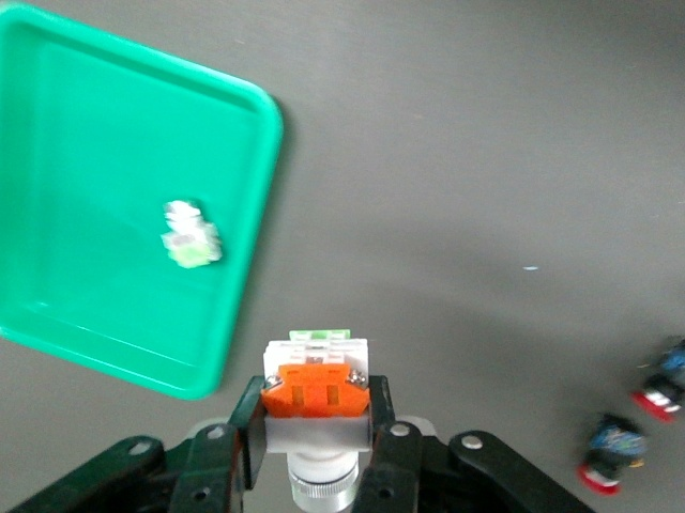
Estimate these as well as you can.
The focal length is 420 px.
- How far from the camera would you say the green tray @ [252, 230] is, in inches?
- 14.8 inches
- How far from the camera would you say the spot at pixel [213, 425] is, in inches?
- 4.7 inches
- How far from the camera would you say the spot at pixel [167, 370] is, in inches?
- 17.8 inches
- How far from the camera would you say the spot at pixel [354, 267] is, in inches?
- 16.0 inches
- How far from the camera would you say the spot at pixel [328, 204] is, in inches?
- 15.4 inches
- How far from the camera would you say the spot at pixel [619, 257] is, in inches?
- 14.8 inches
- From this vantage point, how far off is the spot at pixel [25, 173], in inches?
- 15.9 inches
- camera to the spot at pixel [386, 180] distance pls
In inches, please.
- 14.9 inches
